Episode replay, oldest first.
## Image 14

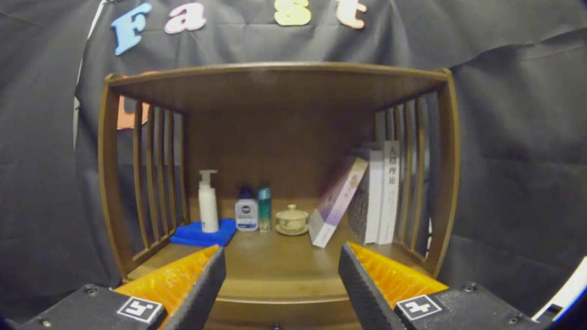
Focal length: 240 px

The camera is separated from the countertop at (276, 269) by 0.419 metres.
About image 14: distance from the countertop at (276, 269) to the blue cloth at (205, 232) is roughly 0.219 metres
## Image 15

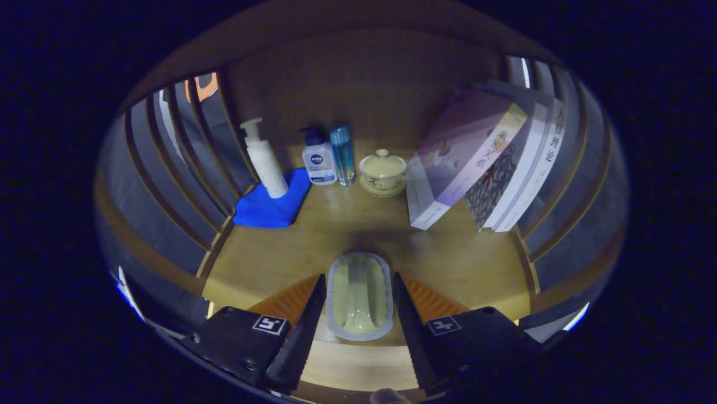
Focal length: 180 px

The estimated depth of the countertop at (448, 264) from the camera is 0.214 metres.
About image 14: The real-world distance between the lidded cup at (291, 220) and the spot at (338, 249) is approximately 0.143 metres.
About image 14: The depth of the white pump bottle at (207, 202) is 0.566 metres.
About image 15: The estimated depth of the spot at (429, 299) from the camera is 0.094 metres.
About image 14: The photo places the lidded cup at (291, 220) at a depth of 0.578 metres.
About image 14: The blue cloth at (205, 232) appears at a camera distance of 0.536 metres.
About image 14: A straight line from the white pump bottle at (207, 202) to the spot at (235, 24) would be 0.970 metres long.
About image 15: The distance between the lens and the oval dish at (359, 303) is 0.139 metres.
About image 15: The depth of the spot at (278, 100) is 0.247 metres.
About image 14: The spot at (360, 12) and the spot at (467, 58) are 0.678 metres apart.
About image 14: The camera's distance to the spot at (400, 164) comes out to 0.495 metres.
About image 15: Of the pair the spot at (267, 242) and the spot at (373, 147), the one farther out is the spot at (373, 147).
